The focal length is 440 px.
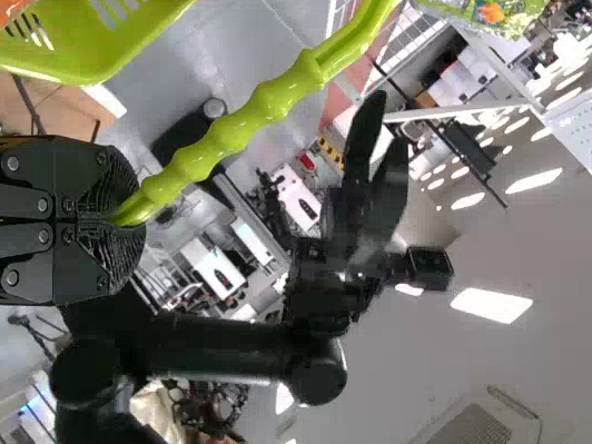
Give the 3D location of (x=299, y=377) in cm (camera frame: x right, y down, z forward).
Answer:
(0.4, 17.7, 49.6)

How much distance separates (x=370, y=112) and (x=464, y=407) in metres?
3.00

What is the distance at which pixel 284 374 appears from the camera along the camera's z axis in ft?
1.66

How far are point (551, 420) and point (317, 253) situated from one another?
250.1 centimetres

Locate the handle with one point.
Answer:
(270, 101)

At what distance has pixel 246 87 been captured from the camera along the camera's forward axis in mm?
3144

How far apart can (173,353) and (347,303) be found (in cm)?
20.5

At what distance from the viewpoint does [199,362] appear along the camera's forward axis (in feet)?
1.63

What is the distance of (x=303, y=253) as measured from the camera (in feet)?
1.52

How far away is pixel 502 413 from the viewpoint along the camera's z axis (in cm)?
259.7

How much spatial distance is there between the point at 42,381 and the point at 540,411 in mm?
6183

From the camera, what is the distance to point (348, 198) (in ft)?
1.34

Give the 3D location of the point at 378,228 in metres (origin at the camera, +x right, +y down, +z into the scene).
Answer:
(0.072, 0.006, 0.380)

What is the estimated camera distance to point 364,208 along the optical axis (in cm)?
38.2

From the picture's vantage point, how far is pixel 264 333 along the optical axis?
517 millimetres
